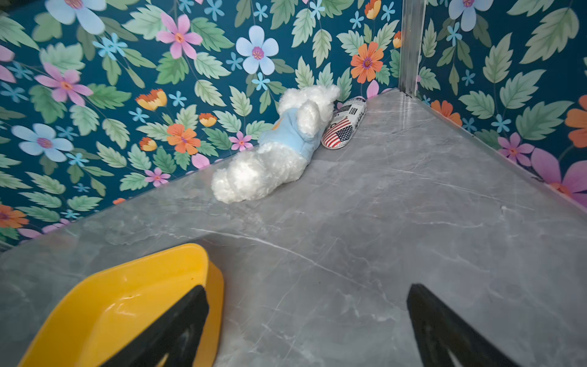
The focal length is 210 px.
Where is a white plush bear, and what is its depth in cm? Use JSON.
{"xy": [270, 166], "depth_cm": 30.7}
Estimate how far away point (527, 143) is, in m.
0.312
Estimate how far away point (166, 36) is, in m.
0.390
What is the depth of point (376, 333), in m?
0.231
